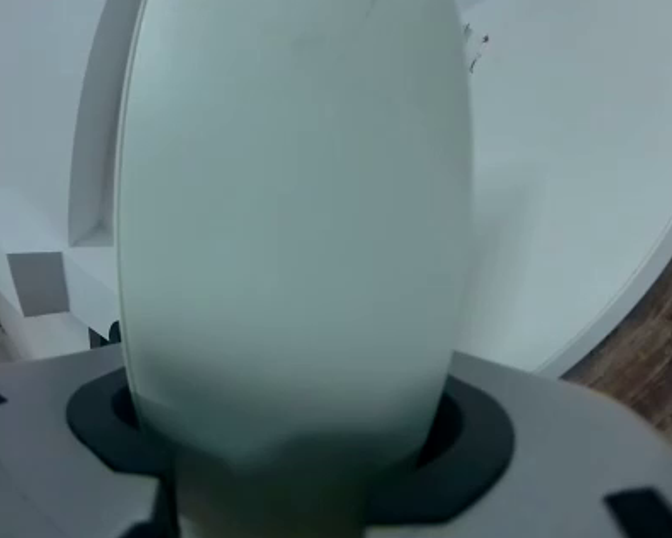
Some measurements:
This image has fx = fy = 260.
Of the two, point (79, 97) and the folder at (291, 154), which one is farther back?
point (79, 97)
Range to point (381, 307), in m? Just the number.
0.060
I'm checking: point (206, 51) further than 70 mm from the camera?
No
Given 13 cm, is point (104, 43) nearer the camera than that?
No
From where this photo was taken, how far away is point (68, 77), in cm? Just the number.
31.3
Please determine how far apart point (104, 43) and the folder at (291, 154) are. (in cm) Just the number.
77.2
